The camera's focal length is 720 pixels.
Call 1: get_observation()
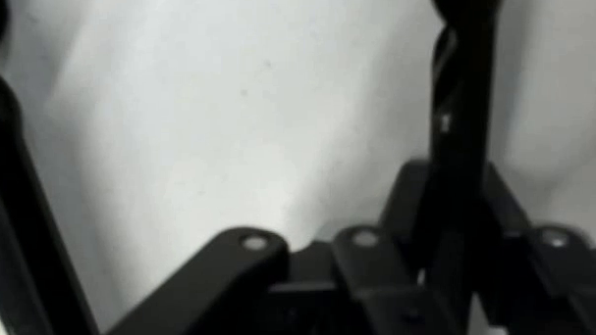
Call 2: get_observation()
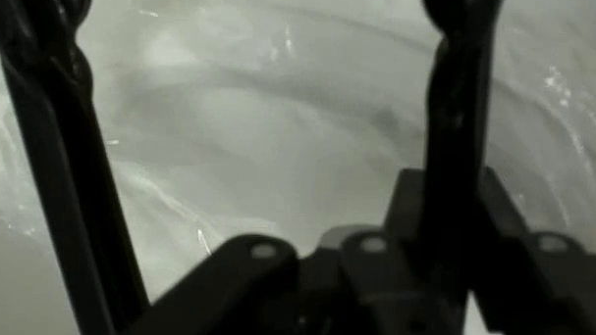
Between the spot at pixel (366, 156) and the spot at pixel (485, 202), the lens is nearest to the spot at pixel (485, 202).
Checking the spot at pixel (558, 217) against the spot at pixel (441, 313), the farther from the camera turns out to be the spot at pixel (558, 217).
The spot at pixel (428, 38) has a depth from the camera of 18.4 cm.
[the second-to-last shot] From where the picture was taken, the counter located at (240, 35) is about 15.0 cm away.
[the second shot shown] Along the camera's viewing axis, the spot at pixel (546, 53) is 19.1 cm out.
